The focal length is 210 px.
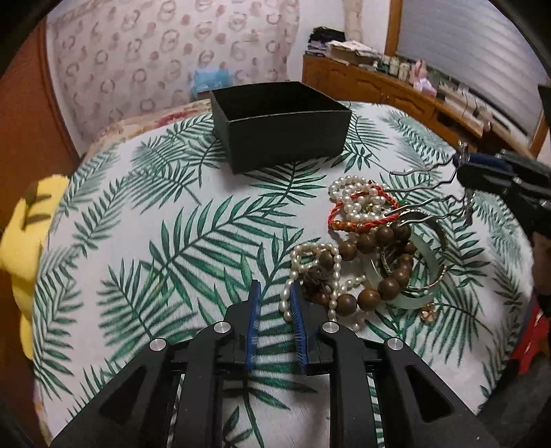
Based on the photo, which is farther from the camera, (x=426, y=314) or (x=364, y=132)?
(x=364, y=132)

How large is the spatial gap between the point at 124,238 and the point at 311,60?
2.325 meters

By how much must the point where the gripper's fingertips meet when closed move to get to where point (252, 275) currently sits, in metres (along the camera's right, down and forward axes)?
(-0.015, -0.008, 0.006)

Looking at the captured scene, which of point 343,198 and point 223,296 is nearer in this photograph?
point 223,296

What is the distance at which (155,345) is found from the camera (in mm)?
62

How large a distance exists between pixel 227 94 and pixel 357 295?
27.0cm

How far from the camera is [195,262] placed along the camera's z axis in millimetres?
141

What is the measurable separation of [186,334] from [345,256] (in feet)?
0.372

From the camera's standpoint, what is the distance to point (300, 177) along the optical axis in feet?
0.644

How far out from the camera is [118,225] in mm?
158

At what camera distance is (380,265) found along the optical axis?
12.8 cm

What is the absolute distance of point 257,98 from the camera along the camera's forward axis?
0.246 meters

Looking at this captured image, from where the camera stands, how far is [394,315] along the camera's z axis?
0.392 feet

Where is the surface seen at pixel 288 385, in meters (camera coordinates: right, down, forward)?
(0.007, 0.084, 0.096)

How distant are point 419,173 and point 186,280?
0.936 feet

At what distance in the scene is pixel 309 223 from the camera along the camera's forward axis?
6.45 inches

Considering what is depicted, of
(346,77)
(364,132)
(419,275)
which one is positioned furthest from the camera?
(346,77)

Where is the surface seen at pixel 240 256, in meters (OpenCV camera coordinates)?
(-0.024, 0.015, 0.145)

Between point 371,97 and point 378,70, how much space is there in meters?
0.355

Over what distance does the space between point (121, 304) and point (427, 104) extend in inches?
60.16

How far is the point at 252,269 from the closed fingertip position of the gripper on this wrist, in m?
0.021

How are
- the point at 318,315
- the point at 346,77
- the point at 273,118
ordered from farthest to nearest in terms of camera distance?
the point at 346,77 → the point at 273,118 → the point at 318,315

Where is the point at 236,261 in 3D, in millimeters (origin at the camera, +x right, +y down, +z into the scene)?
(-27, 18, 143)

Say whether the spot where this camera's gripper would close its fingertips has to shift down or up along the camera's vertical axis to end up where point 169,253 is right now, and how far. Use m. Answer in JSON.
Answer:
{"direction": "up", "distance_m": 0.021}

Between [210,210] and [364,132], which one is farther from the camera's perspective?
[364,132]

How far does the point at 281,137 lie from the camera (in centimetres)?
18.0

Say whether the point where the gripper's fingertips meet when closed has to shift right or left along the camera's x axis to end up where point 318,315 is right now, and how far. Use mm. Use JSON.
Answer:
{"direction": "right", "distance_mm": 19}
